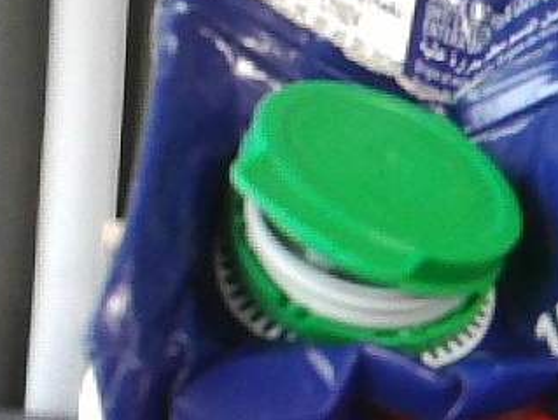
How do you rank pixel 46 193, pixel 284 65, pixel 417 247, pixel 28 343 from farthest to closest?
pixel 28 343
pixel 46 193
pixel 284 65
pixel 417 247

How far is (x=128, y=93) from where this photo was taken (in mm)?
532

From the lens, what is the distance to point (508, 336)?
0.081 metres

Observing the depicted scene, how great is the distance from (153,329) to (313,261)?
1.4 centimetres

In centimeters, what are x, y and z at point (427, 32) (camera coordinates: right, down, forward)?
(1.7, -2.0, 9.6)

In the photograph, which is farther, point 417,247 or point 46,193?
point 46,193

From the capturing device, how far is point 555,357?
2.97 inches

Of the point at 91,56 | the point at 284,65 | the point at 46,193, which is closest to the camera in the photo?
the point at 284,65

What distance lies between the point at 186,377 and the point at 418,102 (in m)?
0.044

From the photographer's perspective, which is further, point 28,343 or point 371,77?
point 28,343

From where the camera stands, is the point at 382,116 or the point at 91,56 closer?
the point at 382,116

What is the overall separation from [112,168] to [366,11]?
18.18 inches

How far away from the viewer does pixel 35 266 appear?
58.2 cm

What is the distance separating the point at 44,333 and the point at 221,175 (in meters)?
0.534

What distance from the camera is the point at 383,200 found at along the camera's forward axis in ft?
0.240

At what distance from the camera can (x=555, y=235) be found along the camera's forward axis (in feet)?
0.262

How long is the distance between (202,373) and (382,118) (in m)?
0.030

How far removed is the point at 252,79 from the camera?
8.7cm

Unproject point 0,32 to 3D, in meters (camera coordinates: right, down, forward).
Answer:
(-0.166, -0.107, 0.542)

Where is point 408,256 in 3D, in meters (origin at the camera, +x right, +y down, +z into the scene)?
(0.010, 0.004, 0.069)

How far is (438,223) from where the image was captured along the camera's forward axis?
0.073 m

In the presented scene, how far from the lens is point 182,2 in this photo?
8.6 cm
